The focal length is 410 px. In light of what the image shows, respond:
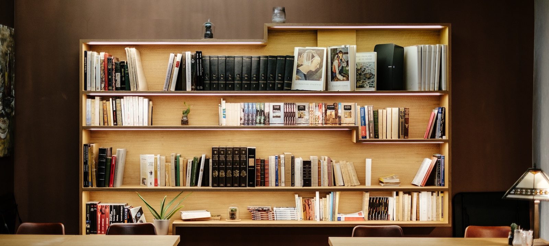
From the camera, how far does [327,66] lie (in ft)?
11.5

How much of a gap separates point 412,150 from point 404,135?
0.28 meters

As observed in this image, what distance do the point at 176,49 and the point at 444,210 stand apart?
107 inches

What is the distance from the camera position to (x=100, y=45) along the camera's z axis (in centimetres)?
371

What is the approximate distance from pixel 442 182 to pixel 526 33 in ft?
5.10

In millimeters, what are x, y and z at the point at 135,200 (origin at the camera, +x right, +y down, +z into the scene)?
(-1256, 698, 3730)

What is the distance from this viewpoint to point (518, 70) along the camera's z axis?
12.1 ft

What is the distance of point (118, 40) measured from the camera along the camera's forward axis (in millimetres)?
3504

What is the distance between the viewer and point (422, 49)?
343cm

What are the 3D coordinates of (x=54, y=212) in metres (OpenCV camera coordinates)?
(-2.00, 0.81, 3.77)

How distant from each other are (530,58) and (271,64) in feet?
7.62

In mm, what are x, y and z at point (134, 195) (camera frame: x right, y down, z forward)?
(-1260, 654, 3725)

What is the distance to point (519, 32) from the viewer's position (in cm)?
370

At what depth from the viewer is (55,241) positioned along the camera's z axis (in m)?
2.68

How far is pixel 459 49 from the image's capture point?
3709 mm

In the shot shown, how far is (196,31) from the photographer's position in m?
3.72

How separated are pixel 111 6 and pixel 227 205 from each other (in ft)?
6.80

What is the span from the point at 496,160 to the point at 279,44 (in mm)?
2214
